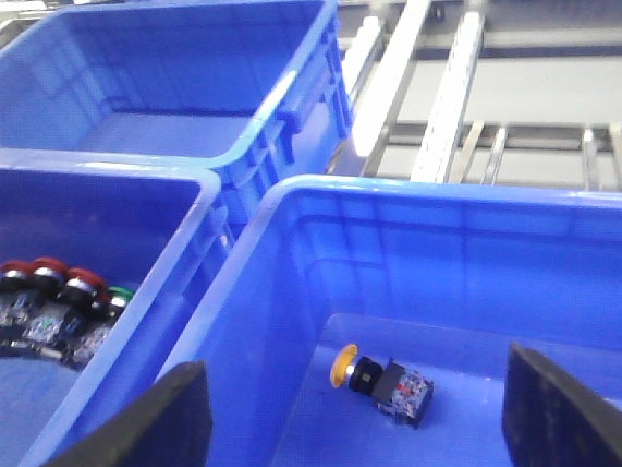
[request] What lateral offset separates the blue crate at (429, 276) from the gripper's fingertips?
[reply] The left-right offset of the blue crate at (429, 276) with respect to the end effector is 63 mm right.
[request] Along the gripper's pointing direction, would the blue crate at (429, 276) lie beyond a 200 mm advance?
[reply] Yes.
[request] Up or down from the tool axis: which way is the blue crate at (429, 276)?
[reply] In the end effector's frame, the vertical direction toward the blue crate at (429, 276) is down.
